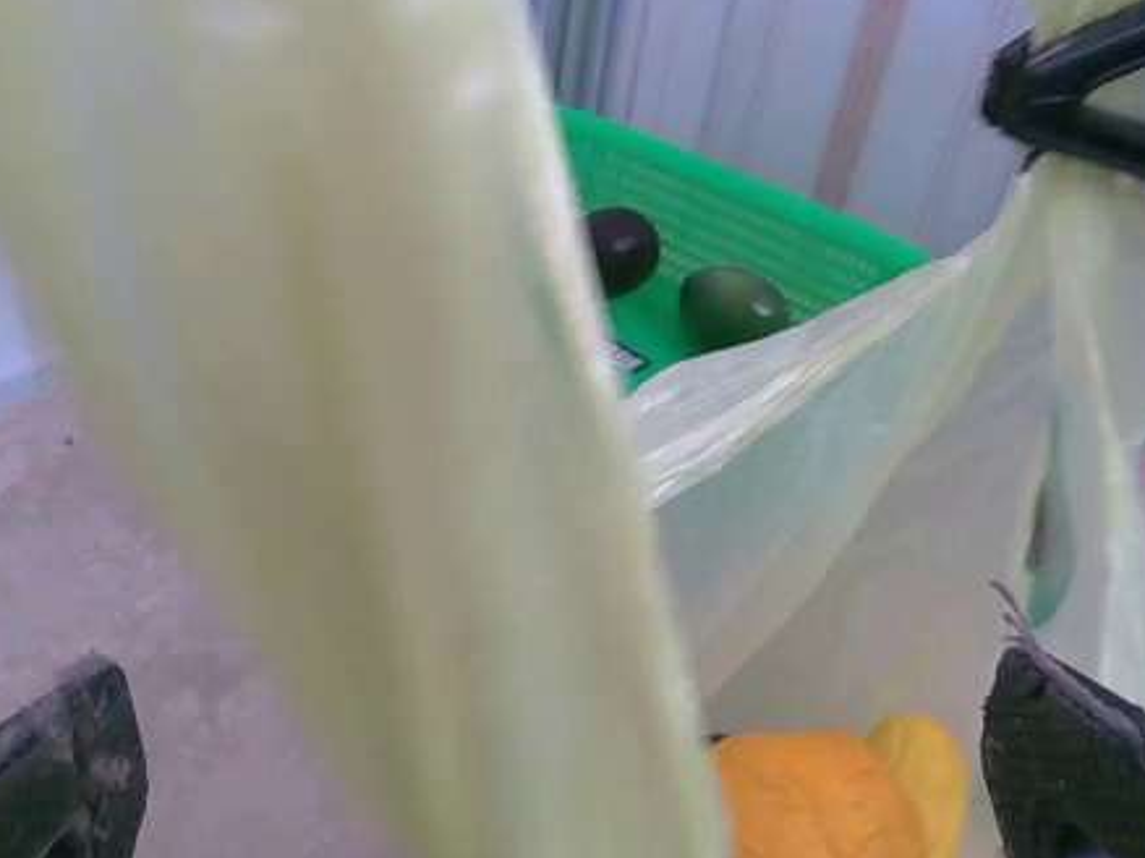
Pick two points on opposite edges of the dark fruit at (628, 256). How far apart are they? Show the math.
Actual size ≈ 5.6 cm
Endpoints: (616, 208), (636, 287)
Size in pixels = √((636 − 616)² + (287 − 208)²) = 81 px
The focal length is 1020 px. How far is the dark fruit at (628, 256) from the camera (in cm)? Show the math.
Depth = focal length × actual size ÷ size in pixels = 1020 × 5.6 ÷ 81 = 70.5 cm
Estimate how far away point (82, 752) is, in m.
0.085
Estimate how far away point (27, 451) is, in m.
0.533
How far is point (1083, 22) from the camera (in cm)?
18.7
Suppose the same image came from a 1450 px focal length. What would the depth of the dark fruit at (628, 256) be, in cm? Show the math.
Depth = focal length × actual size ÷ size in pixels = 1450 × 5.6 ÷ 81 = 100.2 cm
